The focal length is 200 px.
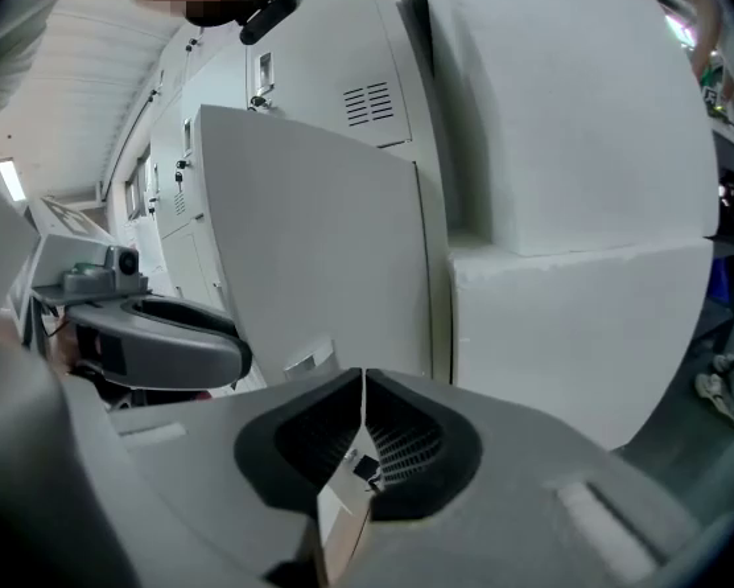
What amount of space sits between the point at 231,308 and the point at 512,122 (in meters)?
0.301

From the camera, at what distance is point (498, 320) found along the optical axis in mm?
206

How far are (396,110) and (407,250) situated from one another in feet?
0.659

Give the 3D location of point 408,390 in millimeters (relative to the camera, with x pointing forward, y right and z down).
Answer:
(86, 19, 44)

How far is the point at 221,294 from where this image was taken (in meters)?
0.464

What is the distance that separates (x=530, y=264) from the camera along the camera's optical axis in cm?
17.9

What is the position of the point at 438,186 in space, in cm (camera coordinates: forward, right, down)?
(23.6, 9.8, -14.3)

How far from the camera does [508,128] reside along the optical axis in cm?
14.7

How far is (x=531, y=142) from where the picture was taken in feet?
0.464

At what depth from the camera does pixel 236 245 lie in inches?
3.19

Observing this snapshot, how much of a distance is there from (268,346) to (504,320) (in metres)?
0.234

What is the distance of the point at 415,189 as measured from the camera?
0.780ft

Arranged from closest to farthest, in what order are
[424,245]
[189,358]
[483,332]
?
[189,358], [483,332], [424,245]

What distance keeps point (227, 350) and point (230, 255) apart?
0.044 metres

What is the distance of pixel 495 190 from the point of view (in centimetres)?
22.6

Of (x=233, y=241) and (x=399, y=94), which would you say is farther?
(x=399, y=94)

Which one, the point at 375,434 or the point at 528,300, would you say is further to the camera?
the point at 528,300

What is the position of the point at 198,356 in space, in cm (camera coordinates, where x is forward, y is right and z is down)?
(7.5, -7.7, 3.0)

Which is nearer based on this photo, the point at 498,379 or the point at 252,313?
the point at 252,313

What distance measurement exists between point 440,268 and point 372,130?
22.3 cm

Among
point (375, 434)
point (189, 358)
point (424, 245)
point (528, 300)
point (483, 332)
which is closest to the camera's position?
point (189, 358)

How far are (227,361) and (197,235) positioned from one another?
1.800 feet

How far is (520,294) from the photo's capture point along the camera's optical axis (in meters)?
0.188
